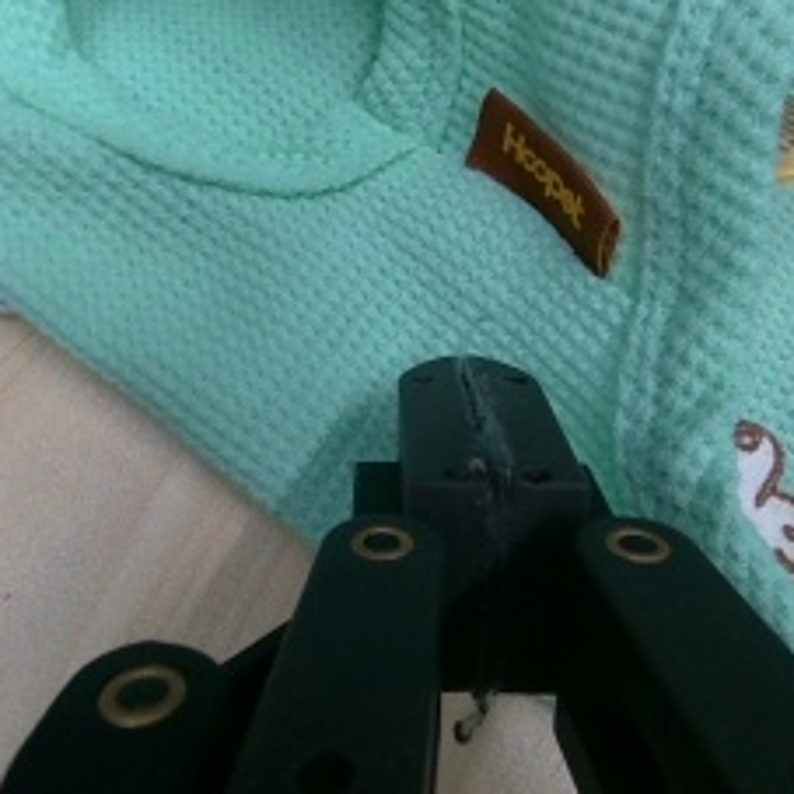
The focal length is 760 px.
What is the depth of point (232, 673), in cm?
6.1
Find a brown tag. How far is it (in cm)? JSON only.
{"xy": [515, 155], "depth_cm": 11.3}
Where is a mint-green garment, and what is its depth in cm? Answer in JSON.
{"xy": [166, 138], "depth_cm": 12.2}
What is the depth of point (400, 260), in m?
0.100
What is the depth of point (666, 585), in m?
0.064
